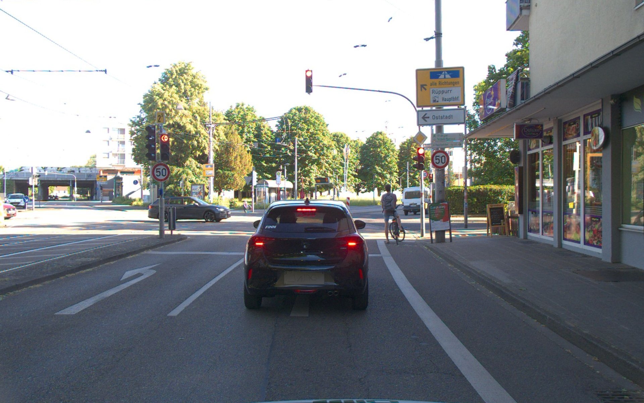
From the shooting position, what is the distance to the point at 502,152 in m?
42.3

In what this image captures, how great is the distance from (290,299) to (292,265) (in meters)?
1.09

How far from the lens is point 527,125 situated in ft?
45.5

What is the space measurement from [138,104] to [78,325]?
5426 cm

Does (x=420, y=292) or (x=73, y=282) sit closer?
(x=420, y=292)

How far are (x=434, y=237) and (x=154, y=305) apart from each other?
14.0m

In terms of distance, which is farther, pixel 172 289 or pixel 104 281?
pixel 104 281

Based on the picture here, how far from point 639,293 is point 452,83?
11.0m

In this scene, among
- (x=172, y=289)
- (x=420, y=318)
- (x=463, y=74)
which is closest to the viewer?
(x=420, y=318)

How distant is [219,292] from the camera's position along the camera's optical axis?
8522 millimetres

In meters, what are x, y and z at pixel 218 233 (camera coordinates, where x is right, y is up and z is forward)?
(-4.30, -1.33, 21.47)

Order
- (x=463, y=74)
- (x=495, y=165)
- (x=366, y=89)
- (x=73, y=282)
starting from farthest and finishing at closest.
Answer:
(x=495, y=165), (x=366, y=89), (x=463, y=74), (x=73, y=282)

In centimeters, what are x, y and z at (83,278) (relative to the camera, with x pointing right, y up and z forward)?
(-445, -139, 989)

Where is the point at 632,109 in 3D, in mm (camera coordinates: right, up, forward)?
(5737, 1582, 10168)

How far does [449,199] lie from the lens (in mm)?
36970

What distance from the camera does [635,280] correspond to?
8.49 m

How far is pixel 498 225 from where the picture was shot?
1911cm

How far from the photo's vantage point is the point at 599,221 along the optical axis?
11.6 m

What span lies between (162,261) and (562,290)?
8476mm

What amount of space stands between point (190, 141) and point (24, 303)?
52.2 metres

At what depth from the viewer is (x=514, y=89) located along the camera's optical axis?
1656 cm

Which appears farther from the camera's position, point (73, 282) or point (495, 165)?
point (495, 165)

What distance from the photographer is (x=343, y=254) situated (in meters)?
7.02
